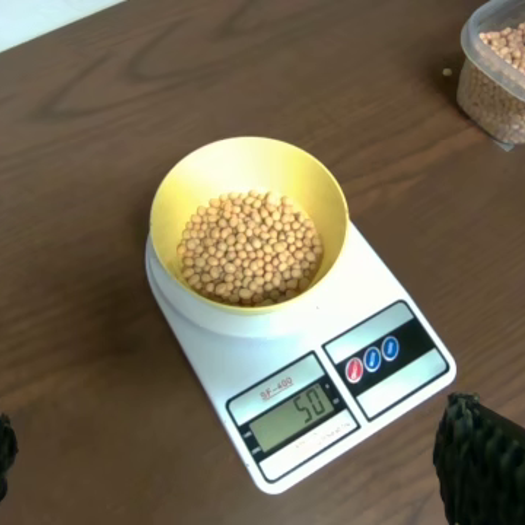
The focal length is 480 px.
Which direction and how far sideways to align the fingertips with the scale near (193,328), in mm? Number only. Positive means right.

-22

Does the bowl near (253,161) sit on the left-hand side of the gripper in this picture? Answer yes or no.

No

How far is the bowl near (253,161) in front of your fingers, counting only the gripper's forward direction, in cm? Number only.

24.9

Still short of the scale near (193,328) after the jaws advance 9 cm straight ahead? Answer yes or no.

Yes

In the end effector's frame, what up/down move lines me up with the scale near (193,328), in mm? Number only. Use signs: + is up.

-109

